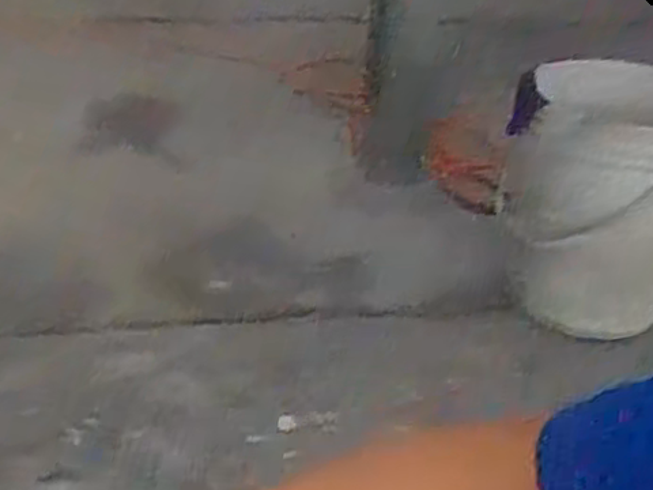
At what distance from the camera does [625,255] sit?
4.573ft

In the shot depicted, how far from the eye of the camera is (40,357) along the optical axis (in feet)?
4.245

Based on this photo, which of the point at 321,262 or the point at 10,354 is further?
the point at 321,262

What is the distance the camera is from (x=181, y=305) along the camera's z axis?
189.4cm

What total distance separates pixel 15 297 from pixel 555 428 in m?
1.476

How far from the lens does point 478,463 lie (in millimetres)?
422

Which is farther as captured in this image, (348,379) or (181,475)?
(348,379)

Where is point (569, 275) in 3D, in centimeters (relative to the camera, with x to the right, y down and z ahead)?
(36.1, 4.6, 138.9)

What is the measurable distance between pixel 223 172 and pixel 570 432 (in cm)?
135.7

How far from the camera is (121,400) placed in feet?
4.122

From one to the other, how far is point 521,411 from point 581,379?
11.8cm

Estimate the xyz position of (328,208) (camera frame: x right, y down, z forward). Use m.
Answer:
(0.004, -0.068, 1.766)

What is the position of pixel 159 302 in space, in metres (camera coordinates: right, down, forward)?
(-0.339, 0.118, 1.897)

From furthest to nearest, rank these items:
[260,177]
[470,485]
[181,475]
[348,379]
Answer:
1. [260,177]
2. [348,379]
3. [181,475]
4. [470,485]

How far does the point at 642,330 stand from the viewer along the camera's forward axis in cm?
151.5

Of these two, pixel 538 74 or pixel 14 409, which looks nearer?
pixel 14 409

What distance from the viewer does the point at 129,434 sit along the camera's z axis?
1.225 m

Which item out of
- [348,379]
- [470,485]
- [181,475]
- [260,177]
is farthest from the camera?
[260,177]

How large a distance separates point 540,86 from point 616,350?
451 millimetres

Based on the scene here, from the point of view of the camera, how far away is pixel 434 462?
1.388ft

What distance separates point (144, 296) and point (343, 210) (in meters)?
0.442

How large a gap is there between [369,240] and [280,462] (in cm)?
65.3

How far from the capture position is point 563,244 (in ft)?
4.427
